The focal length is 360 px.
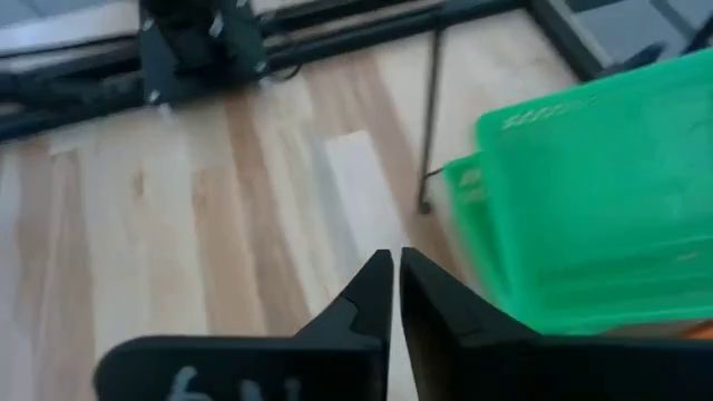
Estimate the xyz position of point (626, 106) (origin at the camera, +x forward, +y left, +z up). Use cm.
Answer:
(18.2, -13.7, 4.9)

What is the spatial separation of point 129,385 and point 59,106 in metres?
0.449

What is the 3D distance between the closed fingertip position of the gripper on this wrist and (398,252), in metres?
0.190

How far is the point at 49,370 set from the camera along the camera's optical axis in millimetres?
269

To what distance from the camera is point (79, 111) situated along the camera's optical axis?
0.366 m

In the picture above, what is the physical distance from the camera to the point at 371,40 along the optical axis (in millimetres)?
395

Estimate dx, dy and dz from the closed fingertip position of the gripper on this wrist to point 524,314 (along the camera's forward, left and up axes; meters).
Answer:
(0.067, -0.070, -0.037)

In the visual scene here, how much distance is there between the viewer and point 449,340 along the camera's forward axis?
0.201ft

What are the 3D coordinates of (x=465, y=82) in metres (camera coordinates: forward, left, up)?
(0.369, -0.108, 0.123)

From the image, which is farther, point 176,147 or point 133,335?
point 176,147

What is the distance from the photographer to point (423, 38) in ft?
1.311

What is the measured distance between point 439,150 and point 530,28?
0.199 m

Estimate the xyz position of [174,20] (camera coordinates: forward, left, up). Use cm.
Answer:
(32.5, 17.2, 16.7)

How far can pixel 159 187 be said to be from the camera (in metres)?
0.333

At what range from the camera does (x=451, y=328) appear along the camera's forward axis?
60 mm

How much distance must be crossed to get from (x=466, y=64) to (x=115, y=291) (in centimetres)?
39.6

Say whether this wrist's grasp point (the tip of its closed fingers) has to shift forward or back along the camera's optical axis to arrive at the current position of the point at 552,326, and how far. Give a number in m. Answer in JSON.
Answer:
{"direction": "forward", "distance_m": 0.060}

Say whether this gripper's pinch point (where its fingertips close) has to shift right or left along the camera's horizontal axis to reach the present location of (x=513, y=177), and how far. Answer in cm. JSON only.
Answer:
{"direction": "right", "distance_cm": 7.3}

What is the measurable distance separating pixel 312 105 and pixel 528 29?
10.18 inches

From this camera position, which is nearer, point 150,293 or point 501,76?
point 150,293

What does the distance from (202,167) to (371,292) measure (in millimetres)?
312

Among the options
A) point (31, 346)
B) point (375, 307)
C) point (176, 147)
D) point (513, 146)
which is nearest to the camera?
point (375, 307)

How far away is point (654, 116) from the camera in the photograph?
0.601 feet

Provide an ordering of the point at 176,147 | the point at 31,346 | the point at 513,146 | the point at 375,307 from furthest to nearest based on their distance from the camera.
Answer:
the point at 176,147 → the point at 31,346 → the point at 513,146 → the point at 375,307

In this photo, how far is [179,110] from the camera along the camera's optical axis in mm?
370

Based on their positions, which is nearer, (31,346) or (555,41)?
(31,346)

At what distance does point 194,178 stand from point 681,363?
357 millimetres
